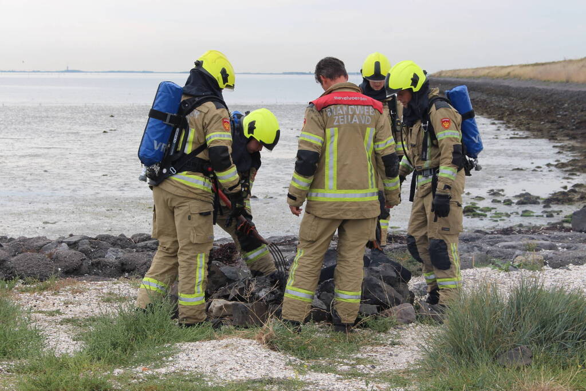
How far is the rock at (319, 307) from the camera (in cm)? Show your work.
Opposite edges: (317, 296), (317, 322)
Physical size ≈ 23.5 cm
Size in pixels = 322 - 296 = 26 px
Focal length ≈ 660 px
Distance from the camera = focal length · physical size / size in pixels = 660 · 23.5 / 26 = 596.5 cm
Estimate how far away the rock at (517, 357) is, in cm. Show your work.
Opposite edges: (497, 359), (532, 355)
Physical size ≈ 23.0 cm
Size in pixels = √((532 - 497)² + (359 - 355)²) = 35 px
Distance from the camera = focal length · physical size / size in pixels = 660 · 23.0 / 35 = 433.7 cm
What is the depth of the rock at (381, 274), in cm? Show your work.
Opposite edges: (364, 268), (401, 279)
Physical size ≈ 38.4 cm
Size in pixels = √((401 - 364)² + (279 - 268)²) = 39 px
Distance from the camera = focal length · physical size / size in pixels = 660 · 38.4 / 39 = 649.8 cm
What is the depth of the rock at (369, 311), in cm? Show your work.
Opposite edges: (359, 310), (378, 310)
Physical size ≈ 17.1 cm
Size in pixels = 378 - 359 = 19 px
Distance from the camera = focal length · physical size / size in pixels = 660 · 17.1 / 19 = 594.0 cm
